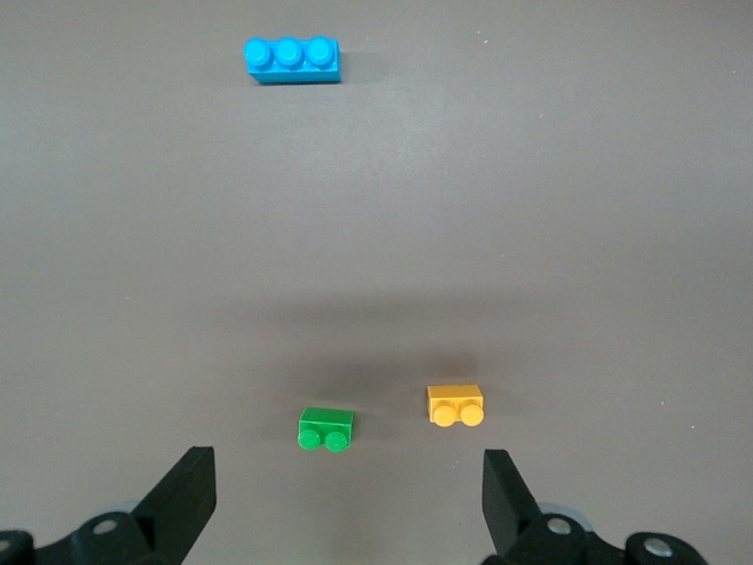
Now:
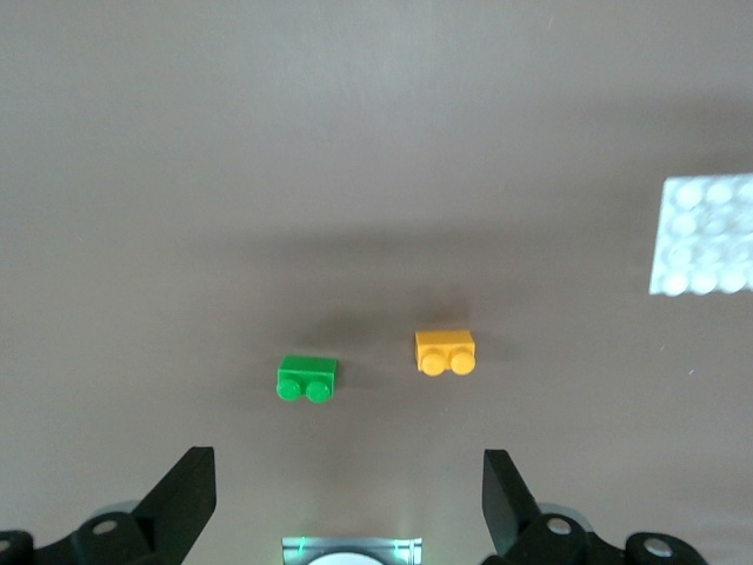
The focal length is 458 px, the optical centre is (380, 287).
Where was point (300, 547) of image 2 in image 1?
out of view
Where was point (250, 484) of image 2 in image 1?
[267, 536]
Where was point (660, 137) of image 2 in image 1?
[644, 209]
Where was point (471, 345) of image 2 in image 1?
[479, 398]
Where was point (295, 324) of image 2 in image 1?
[316, 377]
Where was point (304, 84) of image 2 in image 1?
[329, 166]
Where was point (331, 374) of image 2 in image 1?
[348, 425]
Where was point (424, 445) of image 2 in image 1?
[436, 498]
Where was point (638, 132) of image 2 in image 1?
[623, 205]
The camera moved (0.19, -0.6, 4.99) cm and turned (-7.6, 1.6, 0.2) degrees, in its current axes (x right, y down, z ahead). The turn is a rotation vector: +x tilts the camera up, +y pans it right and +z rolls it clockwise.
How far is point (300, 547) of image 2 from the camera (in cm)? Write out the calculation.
In image 1: out of view, so can't triangulate
Depth ≈ 63.2 cm
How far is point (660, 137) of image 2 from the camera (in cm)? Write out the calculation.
In image 1: (644, 209)
Lens distortion: small
Corrected for the turn = (644, 209) rotated by (7.6, -1.6, -0.2) degrees = (635, 146)
Parallax in x = 635 - 660 = -25 px
Pixels from centre = 635 - 380 = 255 px
Depth = (focal length · move right - pixels from centre · move ahead) / parallax = (458 · 0.19 - 255 · 4.99) / (-25) = (87.02 - 1272.45) / (-25) = -1185.43 / (-25) = 47.4 cm
